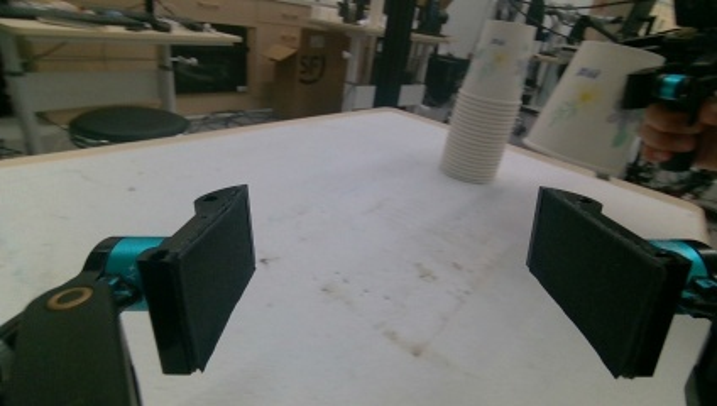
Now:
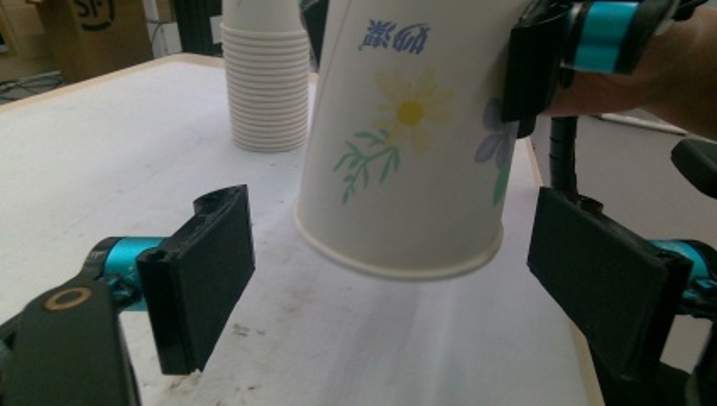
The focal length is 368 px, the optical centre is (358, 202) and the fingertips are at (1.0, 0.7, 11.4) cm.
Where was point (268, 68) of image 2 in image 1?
[486, 123]
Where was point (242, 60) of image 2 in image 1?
[471, 114]
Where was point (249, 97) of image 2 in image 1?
[467, 140]
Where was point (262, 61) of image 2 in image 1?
[485, 118]
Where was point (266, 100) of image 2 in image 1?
[478, 144]
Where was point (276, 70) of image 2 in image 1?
[491, 125]
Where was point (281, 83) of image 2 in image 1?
[491, 134]
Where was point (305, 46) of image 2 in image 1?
[516, 112]
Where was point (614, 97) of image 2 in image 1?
out of view
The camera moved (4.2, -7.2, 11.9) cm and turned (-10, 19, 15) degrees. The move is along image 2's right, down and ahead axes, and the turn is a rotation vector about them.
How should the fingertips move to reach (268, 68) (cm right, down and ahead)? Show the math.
Same point in image 1: (486, 123)
Lens distortion: small
Corrected for the turn = (486, 123) rotated by (10, -19, -15) degrees = (331, 43)
Disparity in x = 331 − 268 = 63 px
Pixels from centre = 331 − 358 = -27 px
Depth = (focal length × move right − pixels from centre × move ahead) ÷ disparity = (368 × 4.2 − (-27) × 11.9) ÷ 63 = (1545.6 − (-321.3)) ÷ 63 = 1866.9 ÷ 63 = 29.6 cm
Right of the camera ≈ -7.4 cm
Down from the camera ≈ -10.9 cm
From the fingertips = (right, down, depth) − fingertips = (-7.4, -10.9, 29.6) − (1.0, 0.7, 11.4) = (-8.4, -11.6, 18.2) cm
Between the fingers? no
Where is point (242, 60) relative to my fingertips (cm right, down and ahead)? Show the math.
Same point in image 1: (471, 114)
Lens distortion: small
Corrected for the turn = (471, 114) rotated by (10, -19, -15) degrees = (314, 36)
Disparity in x = 314 − 242 = 72 px
Pixels from centre = 314 − 358 = -44 px
Depth = (focal length × move right − pixels from centre × move ahead) ÷ disparity = (368 × 4.2 − (-44) × 11.9) ÷ 72 = (1545.6 − (-523.6)) ÷ 72 = 2069.2 ÷ 72 = 28.7 cm
Right of the camera = (x − centre x) × depth ÷ focal length = (242 − 358) × 28.7 ÷ 368 = -9.0 cm
Down from the camera = (y − centre y) × depth ÷ focal length = (60 − 202) × 28.7 ÷ 368 = -11.1 cm
From the fingertips = (right, down, depth) − fingertips = (-9.0, -11.1, 28.7) − (1.0, 0.7, 11.4) = (-10.0, -11.8, 17.3) cm
Between the fingers? no
